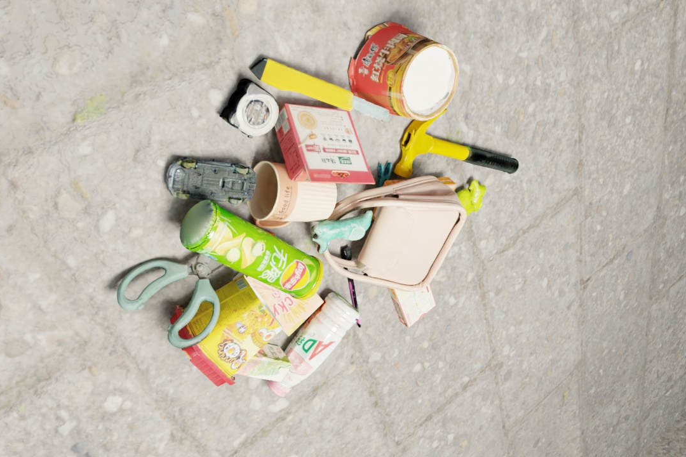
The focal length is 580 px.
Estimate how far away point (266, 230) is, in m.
0.84
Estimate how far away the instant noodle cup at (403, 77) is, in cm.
85.9
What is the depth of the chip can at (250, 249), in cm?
82.0
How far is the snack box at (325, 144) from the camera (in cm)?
81.8
